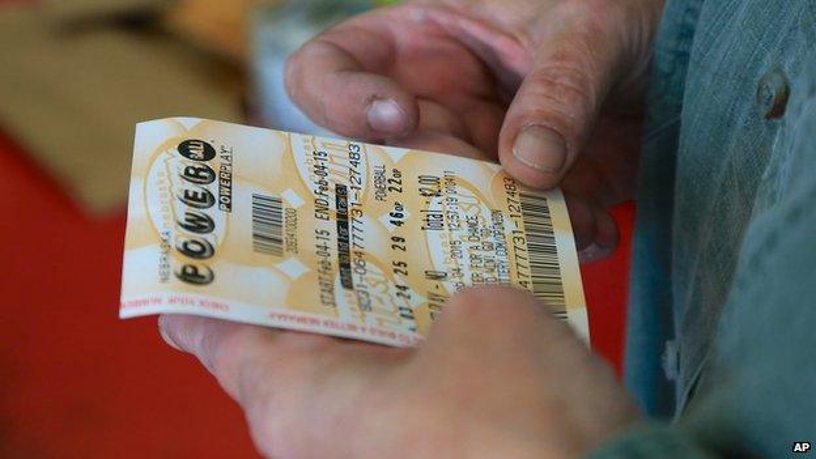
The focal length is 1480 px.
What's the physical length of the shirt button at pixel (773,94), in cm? The longest measurement of the shirt button at pixel (773,94) is around 1.1 cm.
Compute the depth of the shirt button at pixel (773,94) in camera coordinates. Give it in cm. Looking through the camera, the shirt button at pixel (773,94) is about 32.3 cm away.
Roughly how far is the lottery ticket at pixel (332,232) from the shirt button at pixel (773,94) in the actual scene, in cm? The shirt button at pixel (773,94) lies at a distance from the lottery ticket at pixel (332,232) of about 10.2 cm.
